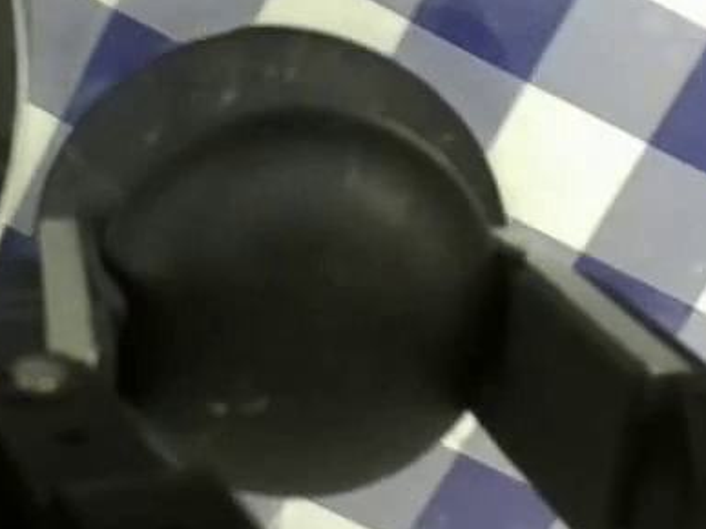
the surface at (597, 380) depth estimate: 0.143 m
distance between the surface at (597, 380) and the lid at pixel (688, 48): 0.328 m
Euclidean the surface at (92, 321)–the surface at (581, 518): 0.053 m
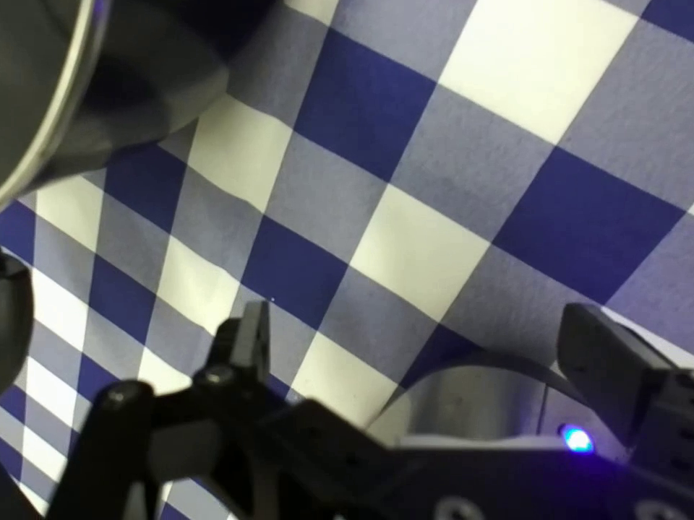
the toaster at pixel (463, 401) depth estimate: 0.177 m
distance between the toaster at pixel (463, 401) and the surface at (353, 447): 0.098 m
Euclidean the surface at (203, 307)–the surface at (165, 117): 0.124 m
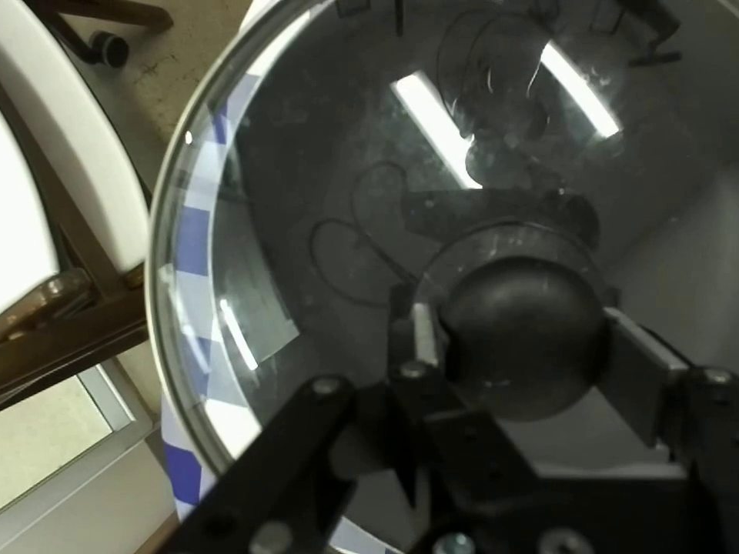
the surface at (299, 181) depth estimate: 0.203 m
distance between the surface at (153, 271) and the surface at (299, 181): 0.062 m
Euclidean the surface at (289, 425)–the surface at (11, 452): 1.554 m
